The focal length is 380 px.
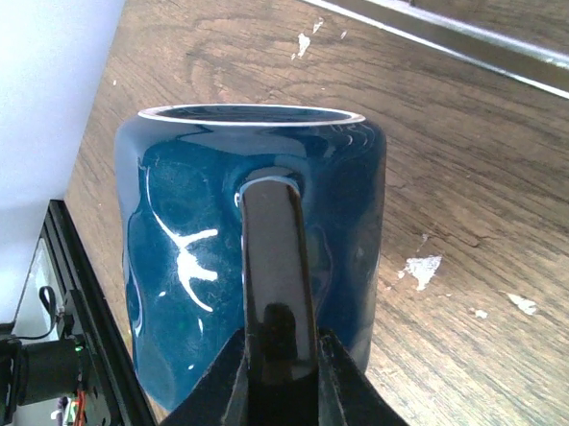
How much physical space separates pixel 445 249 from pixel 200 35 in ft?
0.936

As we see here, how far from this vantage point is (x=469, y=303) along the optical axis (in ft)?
0.537

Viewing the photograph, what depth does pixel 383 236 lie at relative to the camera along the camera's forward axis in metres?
0.194

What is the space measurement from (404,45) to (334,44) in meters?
0.048

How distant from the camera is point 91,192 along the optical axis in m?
0.485

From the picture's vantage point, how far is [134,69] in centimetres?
43.1

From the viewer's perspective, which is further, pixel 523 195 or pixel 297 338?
pixel 523 195

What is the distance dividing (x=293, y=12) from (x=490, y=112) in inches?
6.14

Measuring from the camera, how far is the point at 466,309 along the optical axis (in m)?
0.164

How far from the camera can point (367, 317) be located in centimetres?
11.6

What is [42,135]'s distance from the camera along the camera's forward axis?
1.827ft

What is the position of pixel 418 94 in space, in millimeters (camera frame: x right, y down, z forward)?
(67, -60, 190)

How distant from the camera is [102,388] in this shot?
37.4cm

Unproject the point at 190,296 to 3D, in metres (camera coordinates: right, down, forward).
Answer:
(-0.024, 0.021, 0.095)

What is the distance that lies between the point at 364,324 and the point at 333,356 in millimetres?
43

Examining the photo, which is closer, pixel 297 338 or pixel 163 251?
pixel 297 338

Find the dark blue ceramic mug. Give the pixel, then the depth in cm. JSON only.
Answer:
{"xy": [192, 234], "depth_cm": 9.0}

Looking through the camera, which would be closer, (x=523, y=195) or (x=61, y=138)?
(x=523, y=195)
